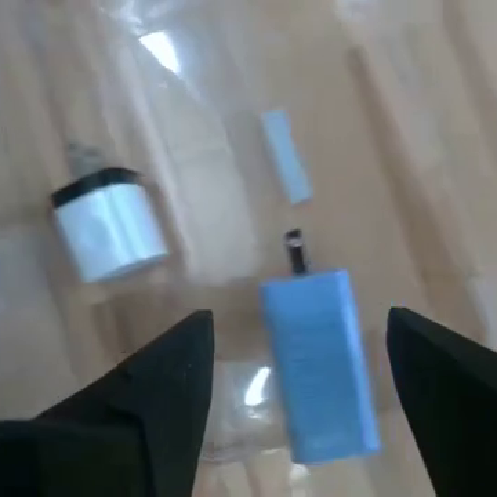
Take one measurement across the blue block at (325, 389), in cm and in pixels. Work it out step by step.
Real size ~ 5.6 cm
Opposite edges: (304, 276), (338, 459)
Apparent size = sqrt((338 - 304)**2 + (459 - 276)**2) = 186 px
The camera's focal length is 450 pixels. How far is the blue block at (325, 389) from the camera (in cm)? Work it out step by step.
Distance = focal length * real size / apparent size = 450 * 5.6 / 186 = 13.5 cm
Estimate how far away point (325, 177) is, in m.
0.18
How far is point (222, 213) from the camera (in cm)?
18.6
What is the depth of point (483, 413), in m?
0.07
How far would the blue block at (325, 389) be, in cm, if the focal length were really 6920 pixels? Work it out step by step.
Distance = focal length * real size / apparent size = 6920 * 5.6 / 186 = 208.3 cm
